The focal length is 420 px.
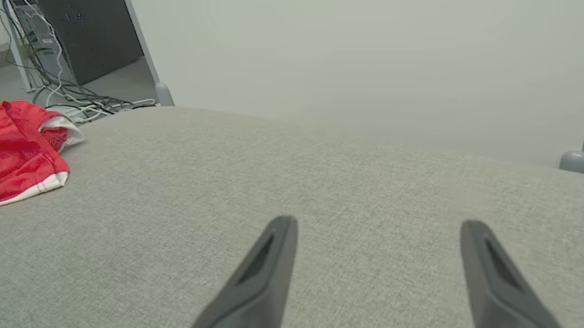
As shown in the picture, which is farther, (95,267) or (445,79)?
(445,79)

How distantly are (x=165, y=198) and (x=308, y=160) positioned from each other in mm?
125

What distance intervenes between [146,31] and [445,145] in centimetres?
77.3

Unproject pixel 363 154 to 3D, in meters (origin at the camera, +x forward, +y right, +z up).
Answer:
(0.398, 0.068, 0.010)

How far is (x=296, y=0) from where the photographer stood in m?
0.765

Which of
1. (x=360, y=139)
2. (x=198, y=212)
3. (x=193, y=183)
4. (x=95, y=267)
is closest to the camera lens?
(x=95, y=267)

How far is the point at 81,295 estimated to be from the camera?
28.3 centimetres

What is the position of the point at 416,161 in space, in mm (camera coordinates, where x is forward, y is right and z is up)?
(365, 111, 3)

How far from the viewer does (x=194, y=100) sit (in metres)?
1.113

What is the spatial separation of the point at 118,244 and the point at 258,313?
0.887 ft

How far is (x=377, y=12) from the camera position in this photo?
66.7cm

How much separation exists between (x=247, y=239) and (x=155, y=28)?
902mm

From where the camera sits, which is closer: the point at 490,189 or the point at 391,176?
the point at 490,189

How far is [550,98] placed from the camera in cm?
53.5

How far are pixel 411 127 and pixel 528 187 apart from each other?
16.83 inches

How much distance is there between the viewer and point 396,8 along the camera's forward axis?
0.640 meters

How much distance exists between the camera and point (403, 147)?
1.331 ft

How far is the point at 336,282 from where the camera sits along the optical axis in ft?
0.786

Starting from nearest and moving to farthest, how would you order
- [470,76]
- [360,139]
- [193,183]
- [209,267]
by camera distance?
1. [209,267]
2. [193,183]
3. [360,139]
4. [470,76]

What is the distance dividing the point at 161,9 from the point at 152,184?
74.1 centimetres

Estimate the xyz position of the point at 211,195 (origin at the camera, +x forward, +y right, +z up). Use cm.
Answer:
(36.2, -6.5, -2.6)

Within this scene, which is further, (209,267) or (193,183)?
(193,183)

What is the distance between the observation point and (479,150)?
643 millimetres
